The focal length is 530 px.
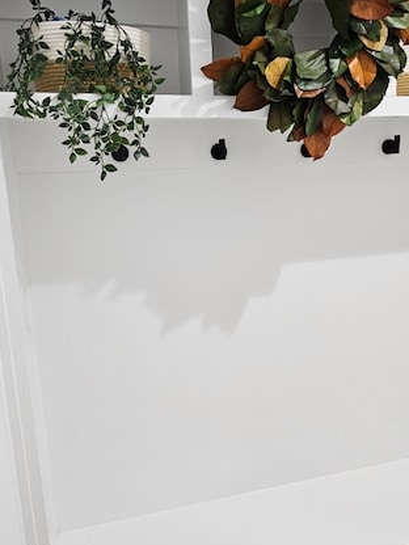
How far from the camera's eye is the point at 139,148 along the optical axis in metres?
1.09

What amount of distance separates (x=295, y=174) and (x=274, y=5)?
556 mm

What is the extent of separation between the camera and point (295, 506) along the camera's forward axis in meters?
1.60

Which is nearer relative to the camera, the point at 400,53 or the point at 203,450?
the point at 400,53

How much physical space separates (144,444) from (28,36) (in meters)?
1.11

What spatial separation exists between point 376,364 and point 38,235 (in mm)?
1111

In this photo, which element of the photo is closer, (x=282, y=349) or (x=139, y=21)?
(x=139, y=21)

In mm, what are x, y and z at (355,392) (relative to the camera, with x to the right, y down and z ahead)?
(498, 392, 1703)

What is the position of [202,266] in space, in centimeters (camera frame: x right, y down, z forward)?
(0, -2, 151)

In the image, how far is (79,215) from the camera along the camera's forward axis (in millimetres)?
1395

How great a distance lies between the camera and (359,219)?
5.16ft

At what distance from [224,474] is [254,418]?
0.65 ft

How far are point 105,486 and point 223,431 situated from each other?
37 cm

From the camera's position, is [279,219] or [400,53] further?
[279,219]

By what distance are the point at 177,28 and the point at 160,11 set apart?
6 cm

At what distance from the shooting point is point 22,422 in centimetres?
120

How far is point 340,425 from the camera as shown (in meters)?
1.71

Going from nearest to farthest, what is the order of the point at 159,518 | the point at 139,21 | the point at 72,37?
the point at 72,37 → the point at 139,21 → the point at 159,518

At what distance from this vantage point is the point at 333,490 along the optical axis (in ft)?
5.43

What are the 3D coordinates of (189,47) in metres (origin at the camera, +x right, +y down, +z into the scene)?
(-0.03, -0.49, 1.15)

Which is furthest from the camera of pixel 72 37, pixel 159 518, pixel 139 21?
pixel 159 518

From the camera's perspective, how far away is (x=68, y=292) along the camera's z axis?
4.70 feet

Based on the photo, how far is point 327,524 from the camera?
1500mm
